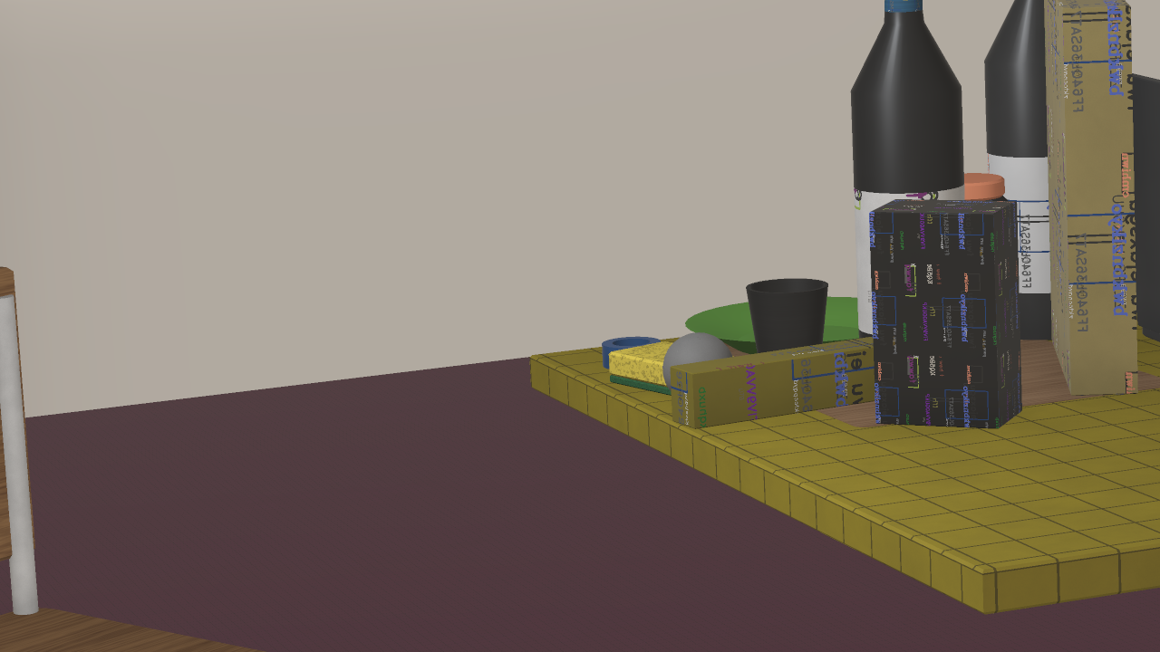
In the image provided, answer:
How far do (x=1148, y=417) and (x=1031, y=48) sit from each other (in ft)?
1.33

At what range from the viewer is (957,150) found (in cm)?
278.3

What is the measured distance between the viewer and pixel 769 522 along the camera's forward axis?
19.949 feet

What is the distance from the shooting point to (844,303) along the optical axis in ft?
10.07

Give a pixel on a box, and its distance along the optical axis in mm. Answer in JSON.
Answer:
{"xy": [1091, 194], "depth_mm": 2701}

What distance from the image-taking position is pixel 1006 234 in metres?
2.63

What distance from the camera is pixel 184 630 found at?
18.283 ft

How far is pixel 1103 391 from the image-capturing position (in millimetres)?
2730

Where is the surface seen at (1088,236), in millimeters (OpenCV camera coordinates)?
(392, -69, 2708)

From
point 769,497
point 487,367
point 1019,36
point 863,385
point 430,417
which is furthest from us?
point 487,367

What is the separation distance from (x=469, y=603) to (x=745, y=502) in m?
0.76

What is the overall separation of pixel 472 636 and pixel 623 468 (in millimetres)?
1130

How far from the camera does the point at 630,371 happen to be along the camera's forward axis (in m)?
2.85

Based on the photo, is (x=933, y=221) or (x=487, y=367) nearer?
(x=933, y=221)

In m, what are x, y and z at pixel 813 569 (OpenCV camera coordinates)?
(0.382, 0.398, 5.761)

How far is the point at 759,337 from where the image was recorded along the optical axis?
2832 millimetres

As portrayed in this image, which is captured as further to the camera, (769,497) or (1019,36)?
(1019,36)

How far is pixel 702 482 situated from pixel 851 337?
3.43 metres
